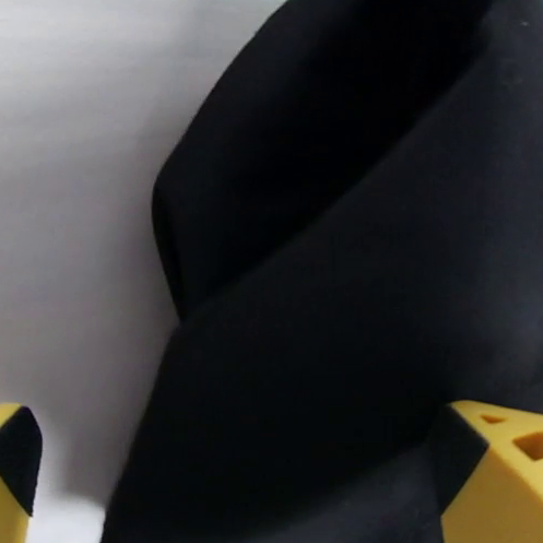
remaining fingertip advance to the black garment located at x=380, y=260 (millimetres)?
~20 mm

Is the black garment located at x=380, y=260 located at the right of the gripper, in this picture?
yes

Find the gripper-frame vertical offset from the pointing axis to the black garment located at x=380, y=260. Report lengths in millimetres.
34 mm up

